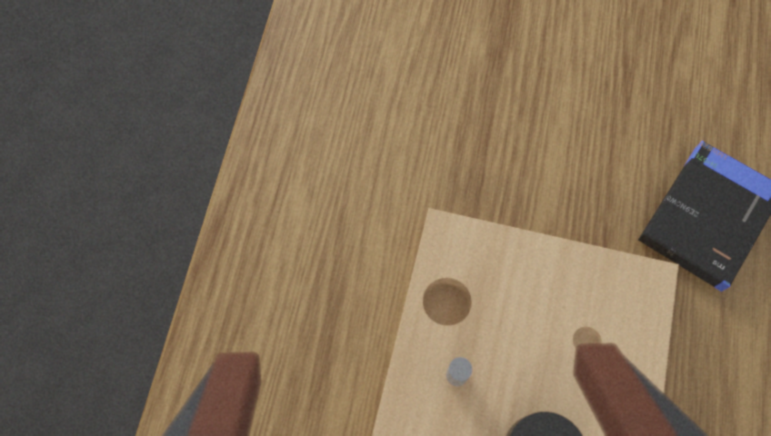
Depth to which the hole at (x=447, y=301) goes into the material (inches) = 0.5
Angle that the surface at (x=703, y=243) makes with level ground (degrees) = 0
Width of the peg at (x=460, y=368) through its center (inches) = 0.4
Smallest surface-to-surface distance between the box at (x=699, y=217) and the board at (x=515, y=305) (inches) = 0.2
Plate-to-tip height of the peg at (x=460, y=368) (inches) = 0.8
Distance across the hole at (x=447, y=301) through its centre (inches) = 0.8
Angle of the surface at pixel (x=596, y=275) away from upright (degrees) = 90
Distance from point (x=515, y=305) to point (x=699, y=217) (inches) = 3.7
